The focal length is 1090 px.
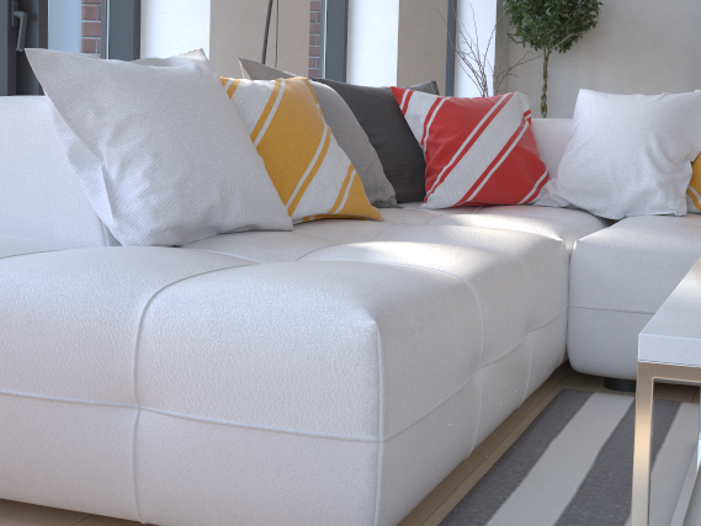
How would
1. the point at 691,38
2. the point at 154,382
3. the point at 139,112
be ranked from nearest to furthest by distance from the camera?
the point at 154,382 → the point at 139,112 → the point at 691,38

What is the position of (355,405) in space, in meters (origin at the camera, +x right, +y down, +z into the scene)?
(0.01, 0.21, 1.60)

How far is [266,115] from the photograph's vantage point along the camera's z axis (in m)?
2.73

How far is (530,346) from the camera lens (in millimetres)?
2446

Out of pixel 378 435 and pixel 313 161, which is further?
pixel 313 161

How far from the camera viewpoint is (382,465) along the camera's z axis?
5.28ft

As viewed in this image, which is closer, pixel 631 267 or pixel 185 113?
pixel 185 113

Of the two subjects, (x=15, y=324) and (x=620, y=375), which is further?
(x=620, y=375)

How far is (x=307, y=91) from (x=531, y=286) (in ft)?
2.94

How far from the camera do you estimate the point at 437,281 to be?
1.96 metres

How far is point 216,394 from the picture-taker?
66.3 inches

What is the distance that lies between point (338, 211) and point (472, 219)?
0.44m

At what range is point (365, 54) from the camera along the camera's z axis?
22.4 feet

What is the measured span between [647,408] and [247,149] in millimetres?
1362

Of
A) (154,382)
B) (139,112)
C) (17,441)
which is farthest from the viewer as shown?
(139,112)

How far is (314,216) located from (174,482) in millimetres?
1143

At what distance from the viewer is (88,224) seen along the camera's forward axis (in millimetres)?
2381

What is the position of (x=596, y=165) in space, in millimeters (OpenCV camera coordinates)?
(778, -306, 3397)

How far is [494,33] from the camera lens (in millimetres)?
8803

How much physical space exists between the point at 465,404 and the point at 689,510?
449mm

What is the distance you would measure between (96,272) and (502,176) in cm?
188

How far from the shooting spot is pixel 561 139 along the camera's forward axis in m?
3.71

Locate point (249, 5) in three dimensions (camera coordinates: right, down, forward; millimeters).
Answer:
(-459, -1170, 4941)
